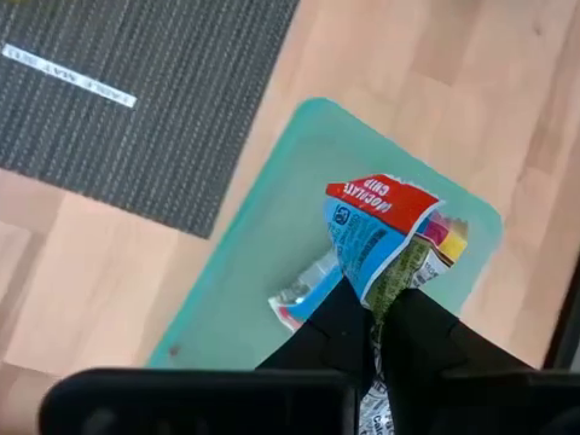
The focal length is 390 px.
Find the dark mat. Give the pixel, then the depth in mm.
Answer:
[108,98], 325 mm

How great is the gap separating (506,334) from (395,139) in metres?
0.227

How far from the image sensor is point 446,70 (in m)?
0.371

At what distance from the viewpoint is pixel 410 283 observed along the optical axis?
0.289ft

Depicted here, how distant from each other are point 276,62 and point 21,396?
1.120 feet

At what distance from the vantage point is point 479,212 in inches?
14.77

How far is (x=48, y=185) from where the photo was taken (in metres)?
0.318

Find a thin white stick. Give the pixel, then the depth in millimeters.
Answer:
[69, 74], 320 millimeters

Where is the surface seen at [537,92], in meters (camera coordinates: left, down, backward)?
(-0.255, -0.129, -0.386)

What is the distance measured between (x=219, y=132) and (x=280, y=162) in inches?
2.28

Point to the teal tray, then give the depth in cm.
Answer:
(271, 261), 34.3 cm

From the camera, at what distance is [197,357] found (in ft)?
1.098

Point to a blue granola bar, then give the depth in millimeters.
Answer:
[376, 236], 90 millimeters

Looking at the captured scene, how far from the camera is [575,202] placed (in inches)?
15.46

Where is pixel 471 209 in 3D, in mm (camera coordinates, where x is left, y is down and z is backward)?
(-180, -8, -374)

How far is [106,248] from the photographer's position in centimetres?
32.5

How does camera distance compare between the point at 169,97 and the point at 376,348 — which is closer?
the point at 376,348

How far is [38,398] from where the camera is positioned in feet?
1.043

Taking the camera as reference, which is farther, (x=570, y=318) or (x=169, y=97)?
(x=570, y=318)

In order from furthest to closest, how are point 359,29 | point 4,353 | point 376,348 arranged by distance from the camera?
point 359,29 > point 4,353 > point 376,348

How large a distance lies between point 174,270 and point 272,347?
10.8cm
